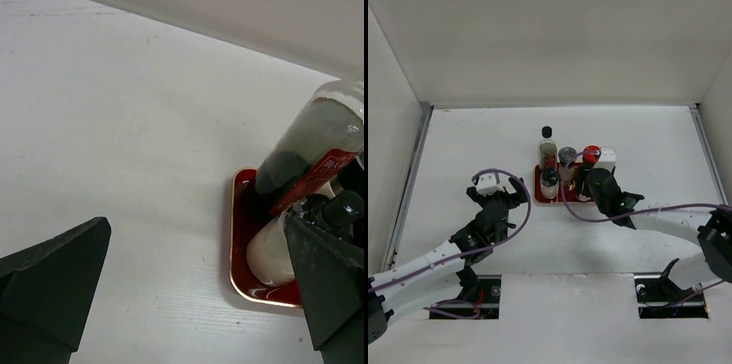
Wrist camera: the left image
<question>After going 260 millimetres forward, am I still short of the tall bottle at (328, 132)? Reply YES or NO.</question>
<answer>NO</answer>
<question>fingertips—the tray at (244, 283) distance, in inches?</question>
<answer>7.8</answer>
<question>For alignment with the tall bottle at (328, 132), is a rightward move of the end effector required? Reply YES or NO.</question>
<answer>YES</answer>
